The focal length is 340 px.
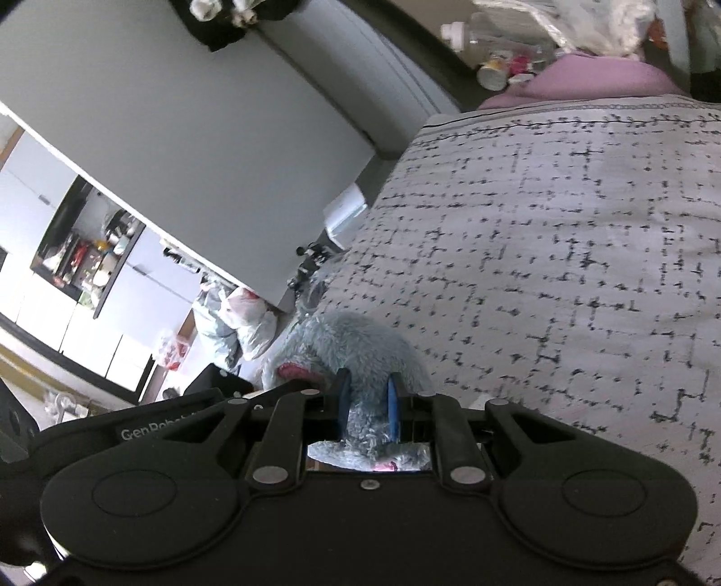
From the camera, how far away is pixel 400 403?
0.329 feet

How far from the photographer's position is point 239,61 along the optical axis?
1.063 meters

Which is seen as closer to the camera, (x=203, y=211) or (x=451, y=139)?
(x=451, y=139)

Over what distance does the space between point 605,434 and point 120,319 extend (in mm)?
2634

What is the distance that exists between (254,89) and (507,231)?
1.286 metres

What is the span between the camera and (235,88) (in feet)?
3.581

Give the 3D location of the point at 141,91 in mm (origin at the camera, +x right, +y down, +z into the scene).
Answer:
(-855, -769, 858)

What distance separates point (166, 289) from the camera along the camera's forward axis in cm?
211.6

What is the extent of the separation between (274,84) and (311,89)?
18.4cm

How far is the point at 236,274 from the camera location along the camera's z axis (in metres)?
1.298

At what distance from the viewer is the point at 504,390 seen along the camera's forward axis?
269 mm

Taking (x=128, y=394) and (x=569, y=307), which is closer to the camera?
(x=569, y=307)

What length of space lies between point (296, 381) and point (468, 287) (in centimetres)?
25.1

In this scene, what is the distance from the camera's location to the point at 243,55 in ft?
3.484

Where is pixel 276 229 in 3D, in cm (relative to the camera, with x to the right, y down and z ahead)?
(-39.7, -28.5, 136.0)

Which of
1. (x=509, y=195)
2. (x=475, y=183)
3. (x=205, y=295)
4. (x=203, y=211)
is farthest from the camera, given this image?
(x=205, y=295)

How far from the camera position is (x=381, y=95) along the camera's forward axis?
1.198 metres

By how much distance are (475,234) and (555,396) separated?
21.3 centimetres

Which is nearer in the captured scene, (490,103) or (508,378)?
(508,378)

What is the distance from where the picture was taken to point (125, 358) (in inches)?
92.36

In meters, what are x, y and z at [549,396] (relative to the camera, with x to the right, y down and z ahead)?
(0.145, 0.080, 0.236)

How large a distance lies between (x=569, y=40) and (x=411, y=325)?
54.9 centimetres

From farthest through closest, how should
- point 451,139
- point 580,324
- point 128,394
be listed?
1. point 128,394
2. point 451,139
3. point 580,324
